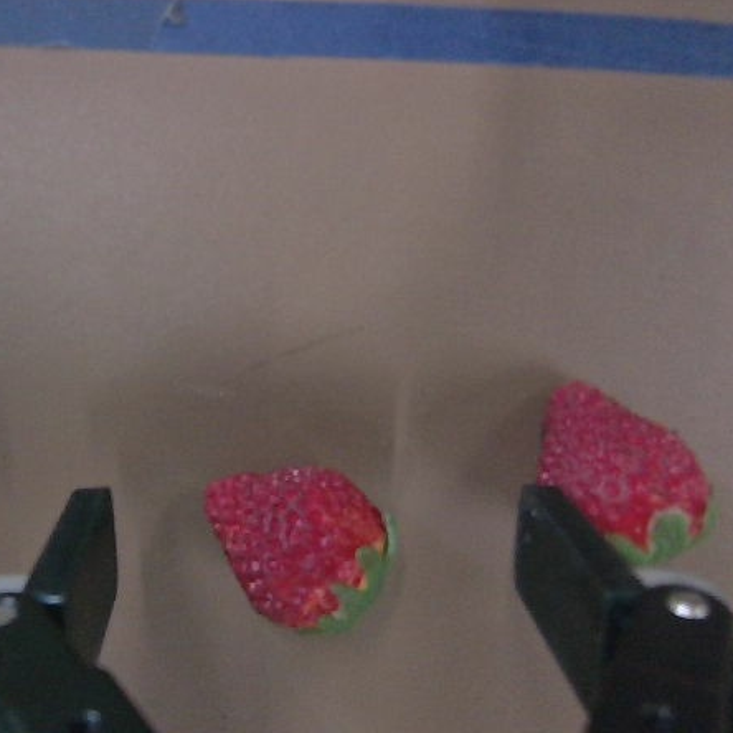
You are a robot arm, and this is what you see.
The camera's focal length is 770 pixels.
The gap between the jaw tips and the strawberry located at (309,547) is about 0.017 metres.
